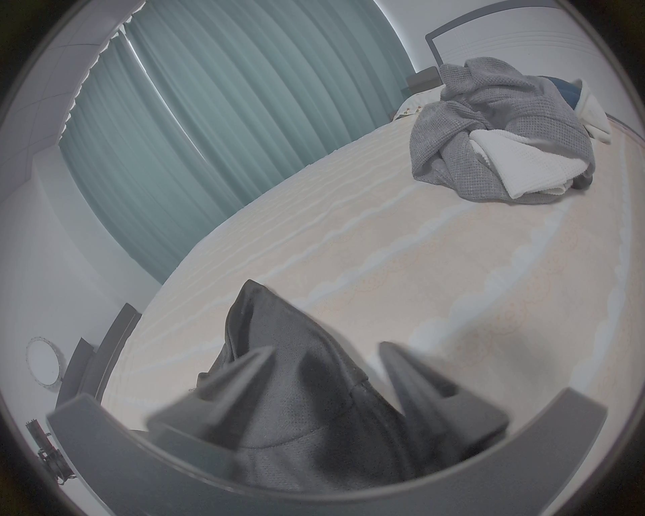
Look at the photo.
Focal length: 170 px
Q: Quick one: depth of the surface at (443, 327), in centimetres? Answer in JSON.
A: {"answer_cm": 8.3}
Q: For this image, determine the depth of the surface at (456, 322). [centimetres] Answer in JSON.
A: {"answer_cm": 8.1}
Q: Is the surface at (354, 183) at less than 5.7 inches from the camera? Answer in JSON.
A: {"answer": false}
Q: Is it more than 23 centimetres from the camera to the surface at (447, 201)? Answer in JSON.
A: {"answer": false}
